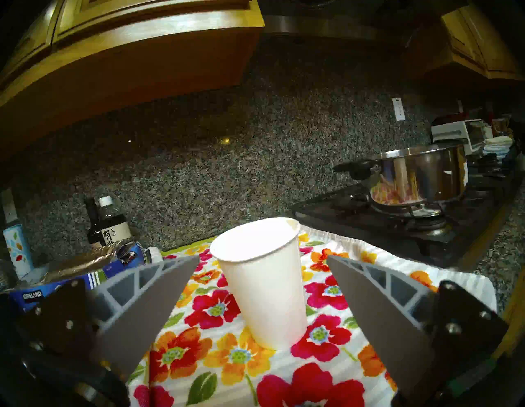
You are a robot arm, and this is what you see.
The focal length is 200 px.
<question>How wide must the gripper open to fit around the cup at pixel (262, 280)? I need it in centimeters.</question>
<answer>Somewhere near 6.4 centimeters.</answer>
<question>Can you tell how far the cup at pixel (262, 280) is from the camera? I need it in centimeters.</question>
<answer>14.8 centimeters or so.</answer>
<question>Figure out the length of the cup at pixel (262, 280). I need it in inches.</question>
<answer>Roughly 4.9 inches at its longest.</answer>
